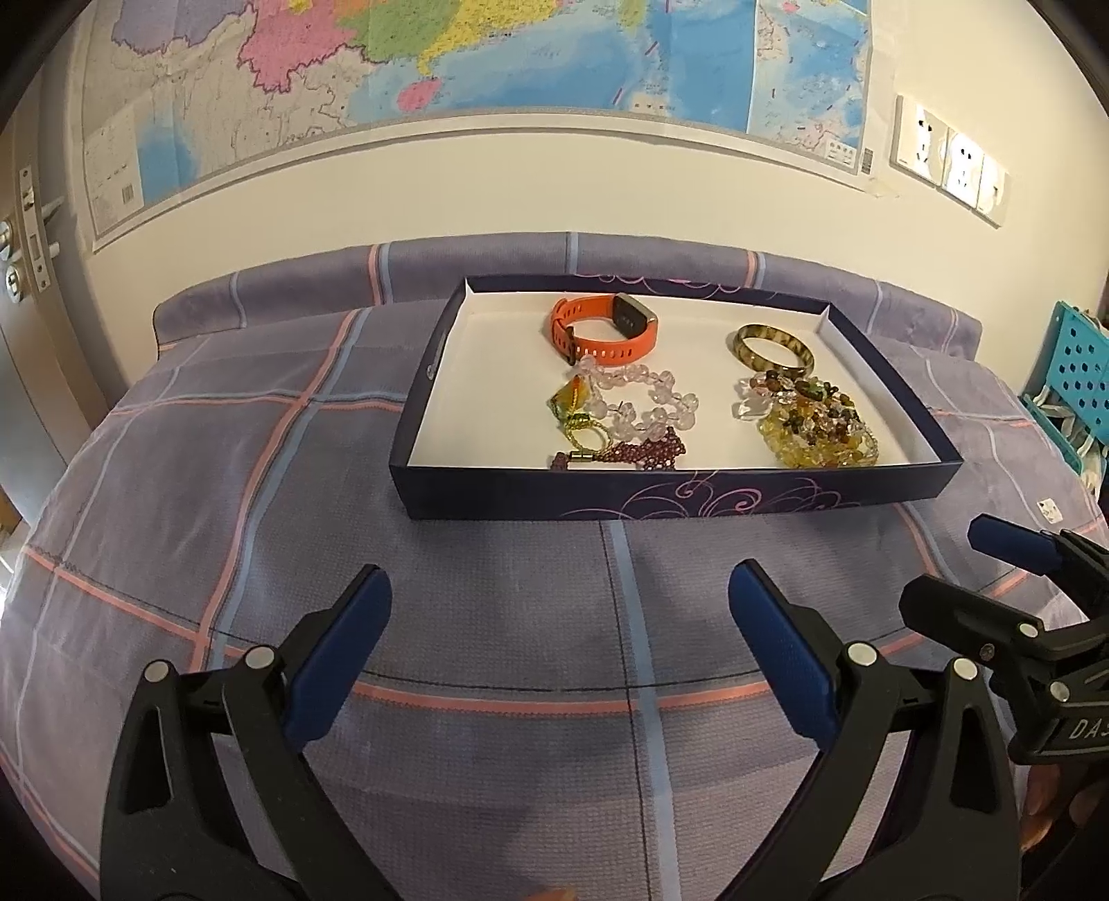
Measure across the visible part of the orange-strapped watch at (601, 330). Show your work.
True span ≈ 6.5 cm
Edges: (549, 333), (657, 327)
Span in pixels = √((657 − 549)² + (333 − 327)²) = 108 px
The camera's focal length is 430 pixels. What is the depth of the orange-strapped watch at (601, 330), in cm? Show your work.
Depth = focal length × true span / span in pixels = 430 × 6.5 / 108 = 25.9 cm
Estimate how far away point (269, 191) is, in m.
0.28
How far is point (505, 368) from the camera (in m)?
0.24
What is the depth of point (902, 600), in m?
0.10
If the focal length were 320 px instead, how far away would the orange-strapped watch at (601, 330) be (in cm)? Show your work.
Depth = focal length × true span / span in pixels = 320 × 6.5 / 108 = 19.3 cm
